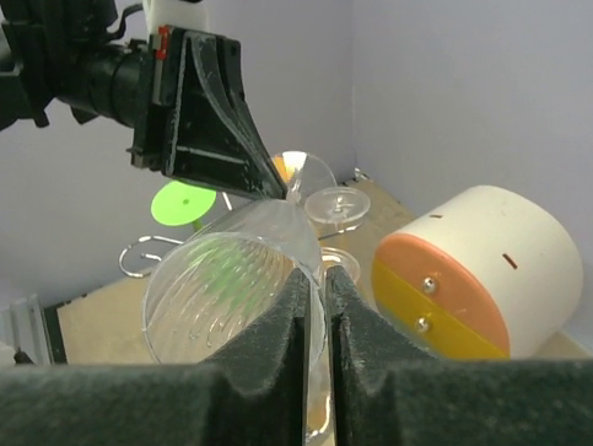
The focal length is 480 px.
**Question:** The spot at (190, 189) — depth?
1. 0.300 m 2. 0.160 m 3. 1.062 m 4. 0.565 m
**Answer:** 4

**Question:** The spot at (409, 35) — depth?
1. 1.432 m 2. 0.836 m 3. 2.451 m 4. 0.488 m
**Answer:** 2

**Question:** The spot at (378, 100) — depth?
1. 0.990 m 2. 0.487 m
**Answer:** 1

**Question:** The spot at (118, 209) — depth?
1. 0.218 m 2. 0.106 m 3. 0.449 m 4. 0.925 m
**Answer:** 4

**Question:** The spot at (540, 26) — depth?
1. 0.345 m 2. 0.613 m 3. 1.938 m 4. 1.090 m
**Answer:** 2

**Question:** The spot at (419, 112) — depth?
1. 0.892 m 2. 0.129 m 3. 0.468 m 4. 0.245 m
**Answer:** 1

